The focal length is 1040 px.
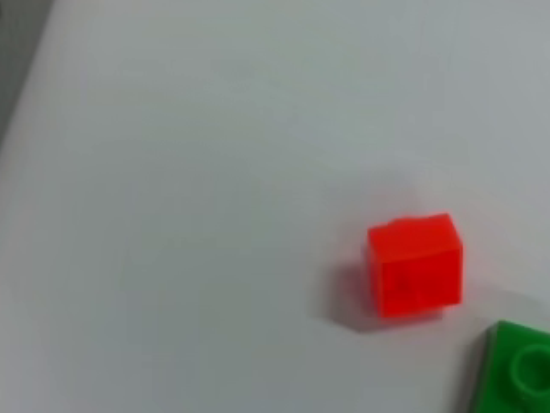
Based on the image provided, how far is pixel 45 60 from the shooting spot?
210mm

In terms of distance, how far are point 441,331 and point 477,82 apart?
5.0 cm

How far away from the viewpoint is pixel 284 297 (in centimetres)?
20.0

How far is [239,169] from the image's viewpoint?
8.09 inches

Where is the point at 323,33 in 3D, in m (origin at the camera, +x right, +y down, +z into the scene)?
(0.010, -0.035, 0.212)

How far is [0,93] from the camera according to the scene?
18.6 centimetres

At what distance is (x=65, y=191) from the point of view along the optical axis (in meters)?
0.20

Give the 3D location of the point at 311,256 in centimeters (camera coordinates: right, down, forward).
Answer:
(0.7, 1.0, 20.2)

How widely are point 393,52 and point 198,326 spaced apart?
67mm

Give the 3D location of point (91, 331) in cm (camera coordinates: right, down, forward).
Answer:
(-3.5, 2.4, 19.8)

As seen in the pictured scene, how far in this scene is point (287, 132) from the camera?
20.7 centimetres

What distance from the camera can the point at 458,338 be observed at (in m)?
0.20

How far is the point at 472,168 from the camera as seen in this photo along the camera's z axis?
20.6cm

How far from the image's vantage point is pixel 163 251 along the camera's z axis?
20.2 centimetres

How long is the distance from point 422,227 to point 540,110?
1.51 inches

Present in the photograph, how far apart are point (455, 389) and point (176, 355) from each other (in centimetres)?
5.3

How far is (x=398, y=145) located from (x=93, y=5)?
6.8 cm

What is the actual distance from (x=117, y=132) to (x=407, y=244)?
6.2 cm
